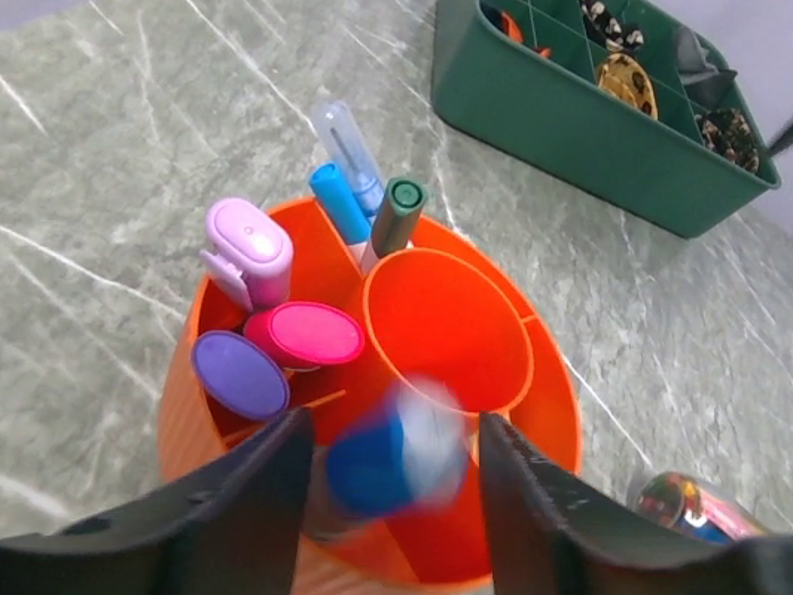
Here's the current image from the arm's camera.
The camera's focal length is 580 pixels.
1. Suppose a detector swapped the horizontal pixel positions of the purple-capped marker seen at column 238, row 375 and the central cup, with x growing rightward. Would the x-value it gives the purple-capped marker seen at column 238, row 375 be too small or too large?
Too large.
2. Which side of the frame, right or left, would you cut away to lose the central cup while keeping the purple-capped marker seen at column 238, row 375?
Right.
